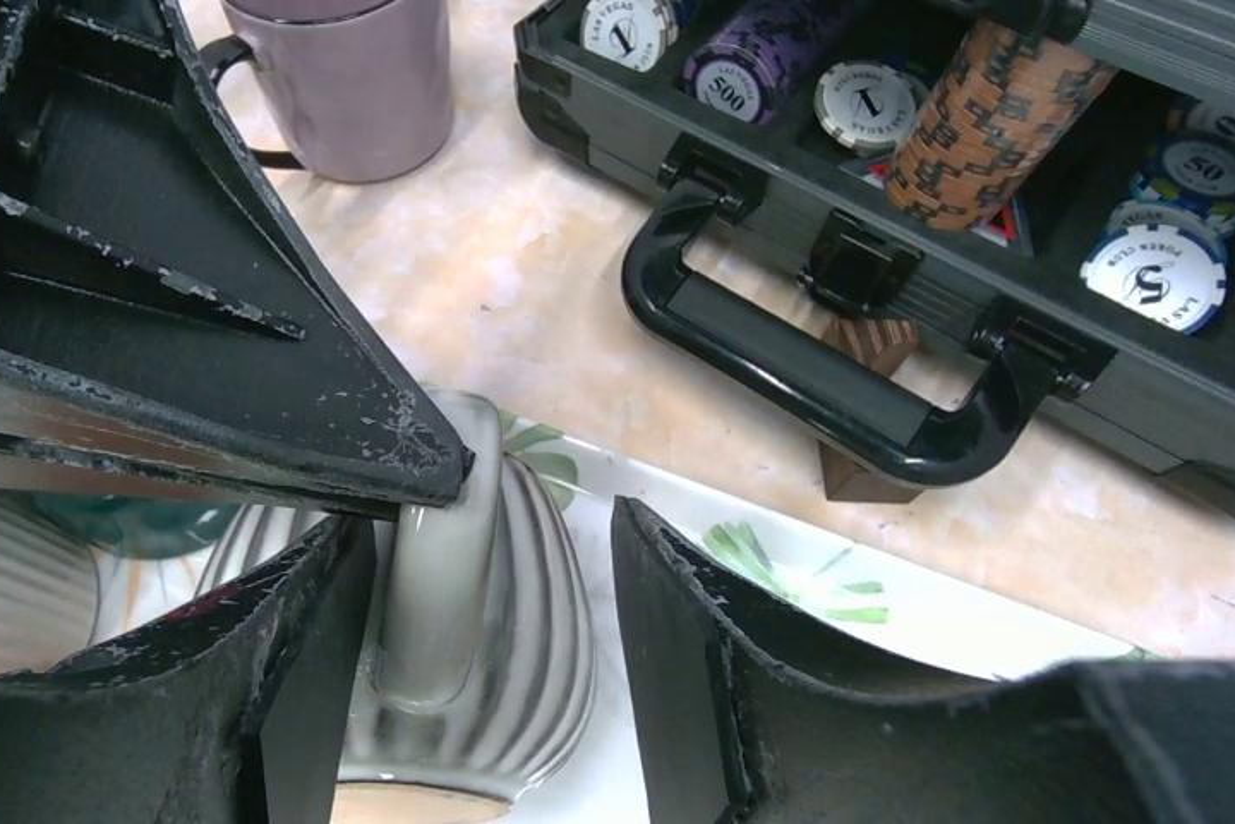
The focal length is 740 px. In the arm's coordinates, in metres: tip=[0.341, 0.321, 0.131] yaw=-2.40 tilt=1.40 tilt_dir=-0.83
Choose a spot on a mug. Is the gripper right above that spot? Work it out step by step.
Mug: pixel (347, 55)
Spot straight below the gripper: (495, 545)
Offset right in the picture ≈ -0.058 m
Offset up in the picture ≈ 0.201 m
Picture right, in the arm's axes = (cos(yaw), sin(yaw)) = (cos(-2.40), sin(-2.40)) = (-0.737, -0.675)
Picture up, in the arm's axes = (-sin(yaw), cos(yaw)) = (0.675, -0.737)
Move = offset right × picture right + offset up × picture up = -0.058 × (-0.737, -0.675) + 0.201 × (0.675, -0.737) = (0.178, -0.109) m
New position = tip + move = (0.341, 0.321) + (0.178, -0.109) = (0.519, 0.212) m
Length of the move = √(0.178² + (-0.109)²) = 0.209 m
Lined up (within 0.02 m)? 0.209 ≥ 0.02, so no
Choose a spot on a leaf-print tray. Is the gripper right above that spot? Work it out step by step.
Leaf-print tray: pixel (957, 627)
Spot straight below the gripper: (495, 545)
Offset right in the picture ≈ 0.146 m
Offset up in the picture ≈ 0.004 m
Picture right, in the arm's axes = (cos(yaw), sin(yaw)) = (cos(-2.40), sin(-2.40)) = (-0.737, -0.675)
Picture up, in the arm's axes = (-sin(yaw), cos(yaw)) = (0.675, -0.737)
Move = offset right × picture right + offset up × picture up = 0.146 × (-0.737, -0.675) + 0.004 × (0.675, -0.737) = (-0.105, -0.101) m
New position = tip + move = (0.341, 0.321) + (-0.105, -0.101) = (0.236, 0.220) m
Length of the move = √((-0.105)² + (-0.101)²) = 0.146 m
Lined up (within 0.02 m)? 0.146 ≥ 0.02, so no
